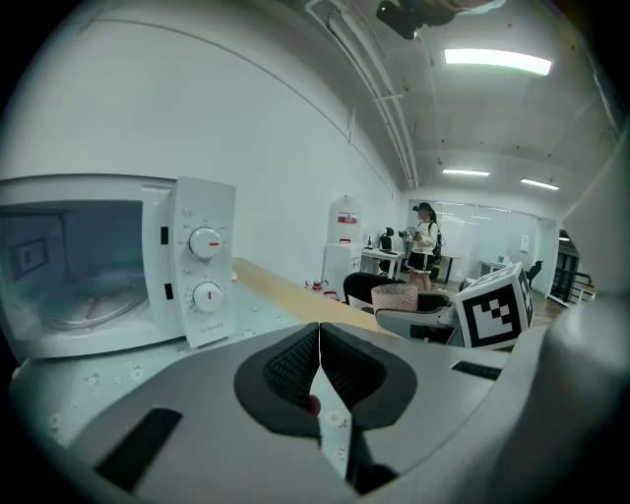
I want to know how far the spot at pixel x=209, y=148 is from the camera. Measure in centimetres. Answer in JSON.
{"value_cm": 57.9}
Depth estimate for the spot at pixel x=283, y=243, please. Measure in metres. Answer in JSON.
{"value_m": 1.082}
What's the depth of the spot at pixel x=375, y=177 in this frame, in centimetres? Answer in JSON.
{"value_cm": 238.9}
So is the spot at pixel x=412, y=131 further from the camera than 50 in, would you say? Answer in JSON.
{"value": true}
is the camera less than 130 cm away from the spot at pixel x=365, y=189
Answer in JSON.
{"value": false}
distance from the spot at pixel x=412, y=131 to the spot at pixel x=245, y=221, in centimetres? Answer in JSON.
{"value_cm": 435.1}
